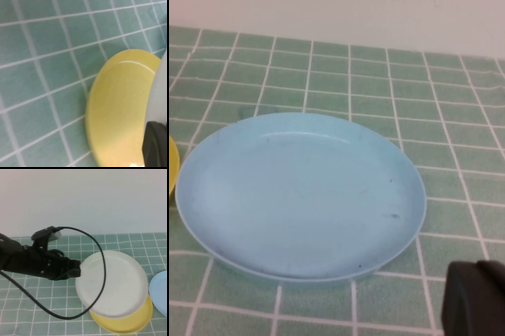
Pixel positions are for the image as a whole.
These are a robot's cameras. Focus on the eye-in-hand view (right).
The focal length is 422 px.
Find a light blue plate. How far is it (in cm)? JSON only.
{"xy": [301, 195], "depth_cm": 34.1}
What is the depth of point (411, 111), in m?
0.47
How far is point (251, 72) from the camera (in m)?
0.50
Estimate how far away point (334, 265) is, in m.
0.29
